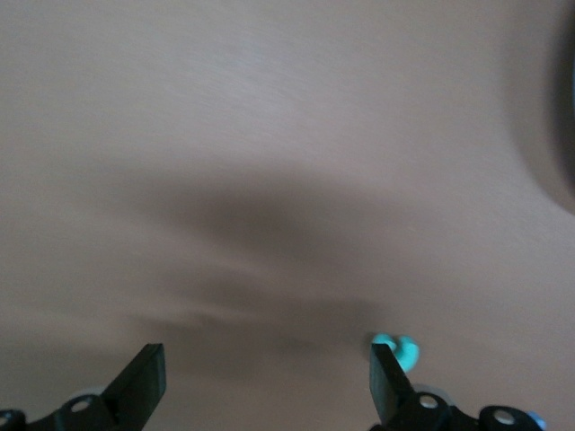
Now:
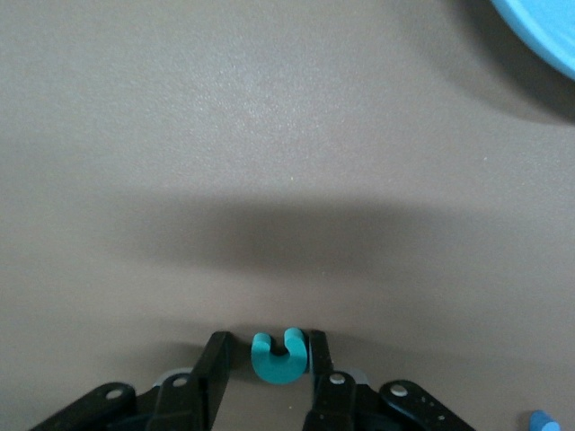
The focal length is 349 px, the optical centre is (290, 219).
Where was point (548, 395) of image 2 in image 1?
[541, 402]
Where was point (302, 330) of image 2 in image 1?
[391, 337]
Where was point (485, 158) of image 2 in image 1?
[544, 238]
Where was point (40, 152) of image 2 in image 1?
[230, 175]
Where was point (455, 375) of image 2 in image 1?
[485, 381]
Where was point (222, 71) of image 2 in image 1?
[383, 142]
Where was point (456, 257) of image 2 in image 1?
[507, 301]
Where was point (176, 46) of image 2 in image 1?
[355, 117]
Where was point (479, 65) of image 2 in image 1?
[557, 174]
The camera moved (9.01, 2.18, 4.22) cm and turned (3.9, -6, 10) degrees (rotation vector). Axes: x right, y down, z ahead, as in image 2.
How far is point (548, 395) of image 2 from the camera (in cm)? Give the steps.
Match in image 1: (541, 402)
Lens distortion: small
With the camera's turn undone = (541, 402) rotated by (-3.9, 6, -10) degrees = (648, 396)
Parallax in x = 648 − 548 = 100 px
Pixels from centre = 648 − 290 = 358 px
Depth = (focal length × move right − pixels from centre × move ahead) ÷ parallax = (349 × 9.01 − 358 × 4.22) ÷ 100 = (3144.49 − 1510.76) ÷ 100 = 1633.73 ÷ 100 = 16.3 cm
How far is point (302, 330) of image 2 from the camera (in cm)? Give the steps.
Match in image 1: (391, 337)
Lens distortion: small
With the camera's turn undone = (391, 337) rotated by (-3.9, 6, -10) degrees = (458, 345)
Parallax in x = 458 − 302 = 156 px
Pixels from centre = 458 − 290 = 168 px
Depth = (focal length × move right − pixels from centre × move ahead) ÷ parallax = (349 × 9.01 − 168 × 4.22) ÷ 156 = (3144.49 − 708.96) ÷ 156 = 2435.53 ÷ 156 = 15.6 cm
